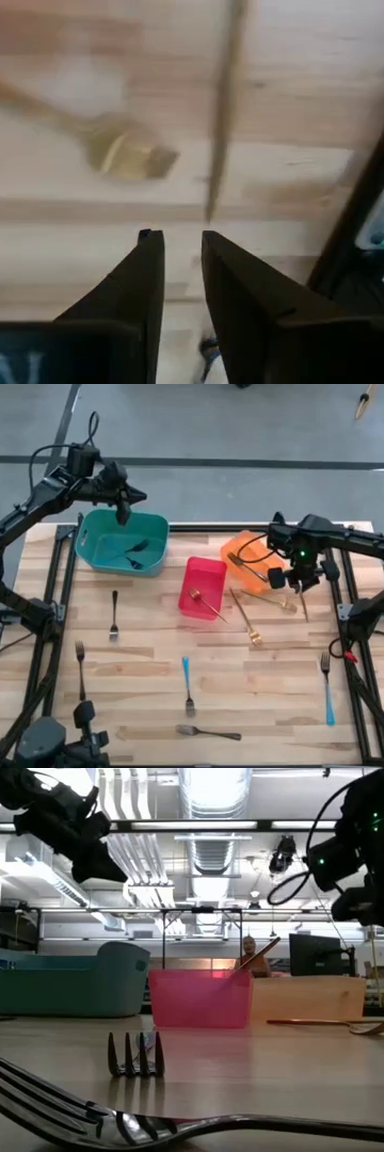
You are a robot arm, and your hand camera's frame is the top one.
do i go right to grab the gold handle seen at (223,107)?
Yep

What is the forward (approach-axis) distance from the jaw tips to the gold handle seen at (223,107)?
Roughly 3.6 in ahead of the tips.

